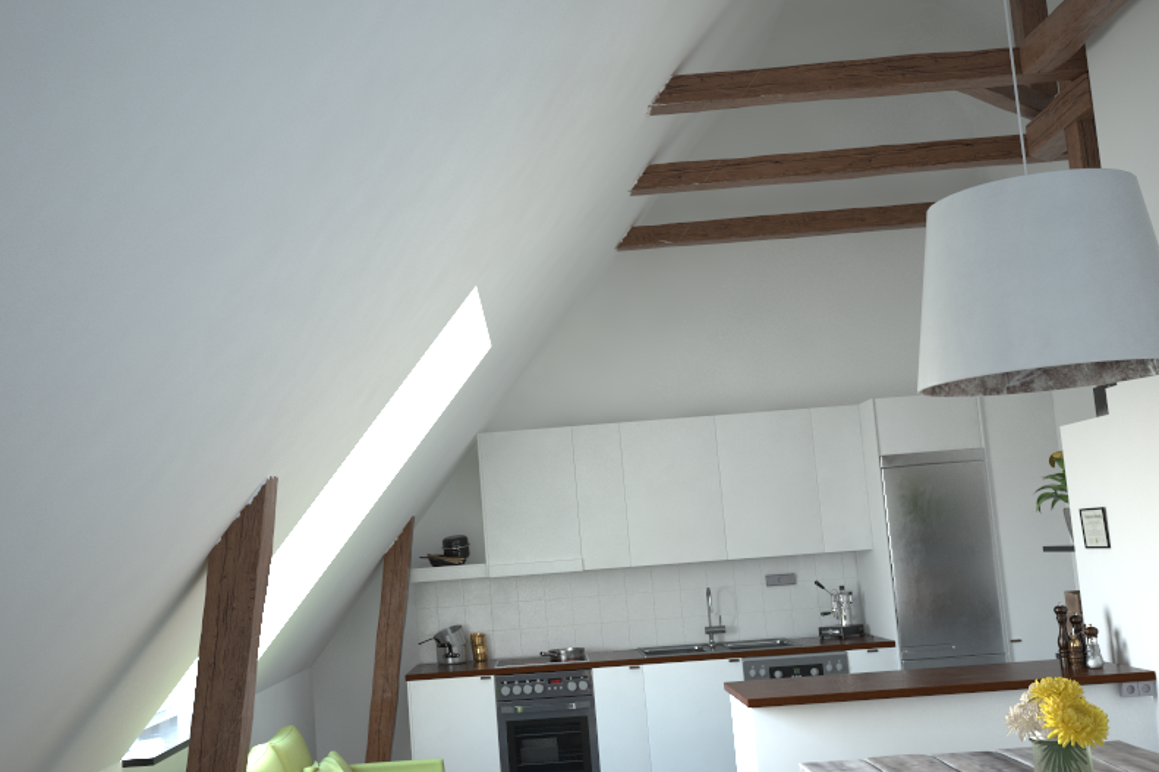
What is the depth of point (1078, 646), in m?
5.643
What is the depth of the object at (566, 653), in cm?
816.0
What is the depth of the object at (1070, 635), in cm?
575.9
